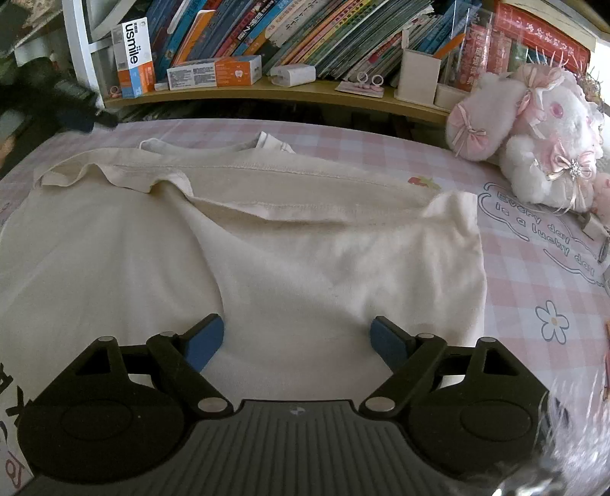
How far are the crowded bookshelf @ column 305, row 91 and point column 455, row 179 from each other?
8.9 inches.

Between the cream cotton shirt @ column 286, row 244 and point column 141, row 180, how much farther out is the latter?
2.8 inches.

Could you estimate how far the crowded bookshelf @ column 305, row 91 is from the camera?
13.6 inches.

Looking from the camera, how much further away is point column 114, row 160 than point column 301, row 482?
8.9 inches.

